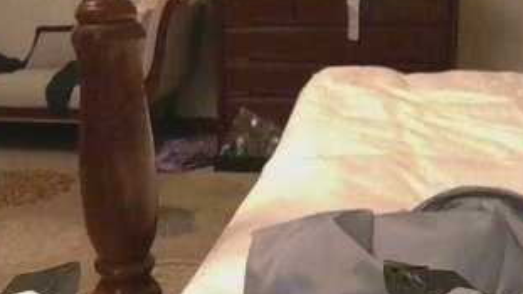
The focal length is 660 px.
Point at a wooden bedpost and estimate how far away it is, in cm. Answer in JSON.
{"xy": [118, 182], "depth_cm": 81.6}
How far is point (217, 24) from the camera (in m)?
3.380
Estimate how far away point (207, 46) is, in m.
3.867
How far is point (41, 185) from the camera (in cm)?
302.8
